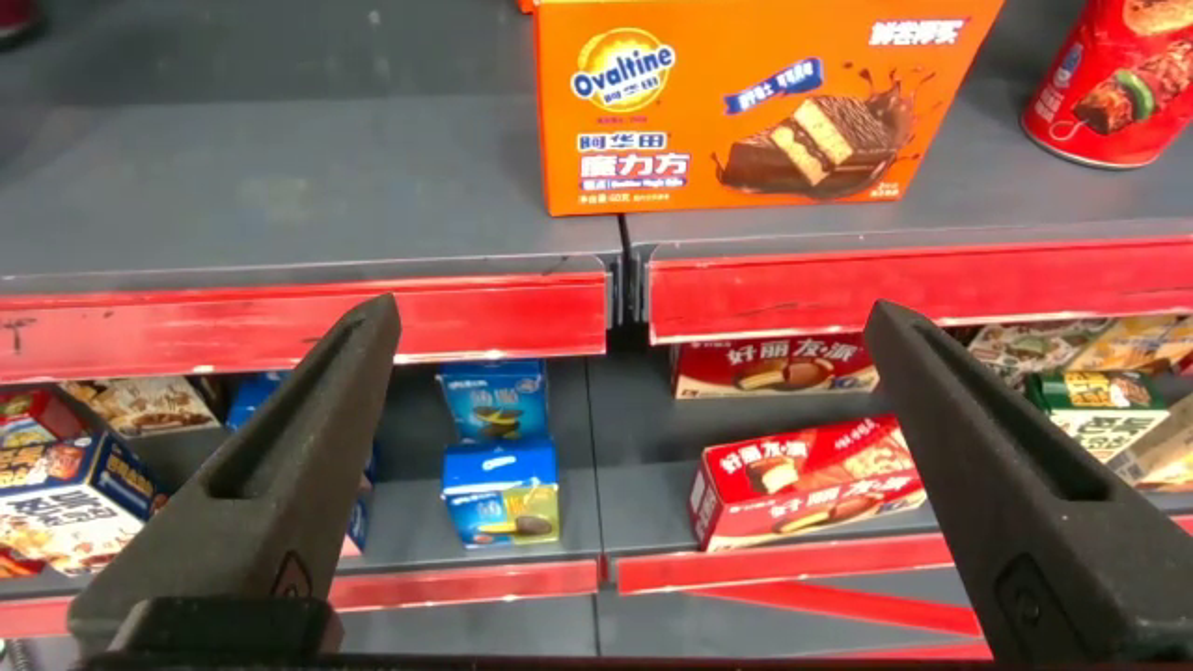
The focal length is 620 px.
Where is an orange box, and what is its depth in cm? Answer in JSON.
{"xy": [748, 112], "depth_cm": 26.6}
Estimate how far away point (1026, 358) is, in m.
0.614
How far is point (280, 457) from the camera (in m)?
0.082
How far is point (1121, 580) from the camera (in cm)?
6.8
